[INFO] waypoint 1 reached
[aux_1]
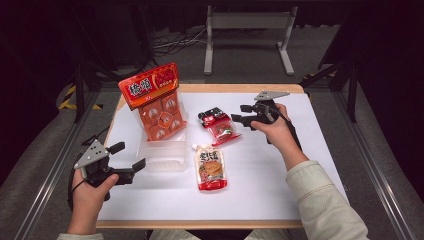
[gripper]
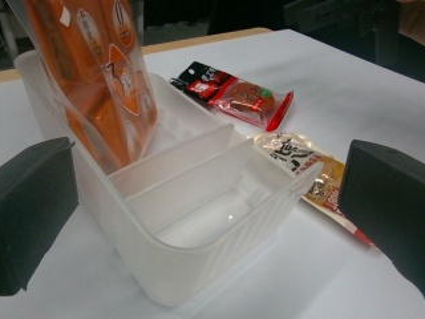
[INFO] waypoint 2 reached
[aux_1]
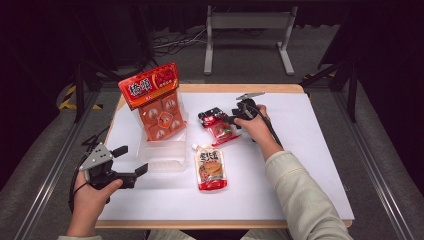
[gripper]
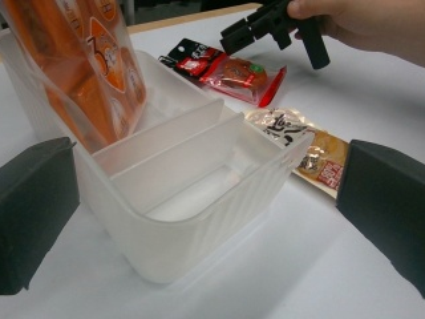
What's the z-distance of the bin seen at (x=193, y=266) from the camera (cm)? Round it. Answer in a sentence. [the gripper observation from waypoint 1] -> Looking through the camera, the bin seen at (x=193, y=266) is about 14cm away.
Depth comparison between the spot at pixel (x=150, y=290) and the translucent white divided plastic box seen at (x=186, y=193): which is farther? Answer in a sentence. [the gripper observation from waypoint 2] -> Between the spot at pixel (x=150, y=290) and the translucent white divided plastic box seen at (x=186, y=193), the object deeper in the scene is the translucent white divided plastic box seen at (x=186, y=193).
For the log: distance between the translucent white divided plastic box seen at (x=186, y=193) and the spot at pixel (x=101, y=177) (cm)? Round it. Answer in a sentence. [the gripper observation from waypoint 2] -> The straight-line distance between the translucent white divided plastic box seen at (x=186, y=193) and the spot at pixel (x=101, y=177) is 12cm.
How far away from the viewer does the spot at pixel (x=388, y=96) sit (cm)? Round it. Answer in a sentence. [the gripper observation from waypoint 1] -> The camera depth at the spot at pixel (x=388, y=96) is 51cm.
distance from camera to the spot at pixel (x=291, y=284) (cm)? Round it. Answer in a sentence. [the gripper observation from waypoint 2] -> The depth of the spot at pixel (x=291, y=284) is 21cm.
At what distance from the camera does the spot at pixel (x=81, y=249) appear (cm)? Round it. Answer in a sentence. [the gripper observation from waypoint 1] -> The depth of the spot at pixel (x=81, y=249) is 21cm.
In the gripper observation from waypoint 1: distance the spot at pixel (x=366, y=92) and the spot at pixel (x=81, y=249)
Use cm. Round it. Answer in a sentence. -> The Euclidean distance from the spot at pixel (x=366, y=92) to the spot at pixel (x=81, y=249) measures 50cm.
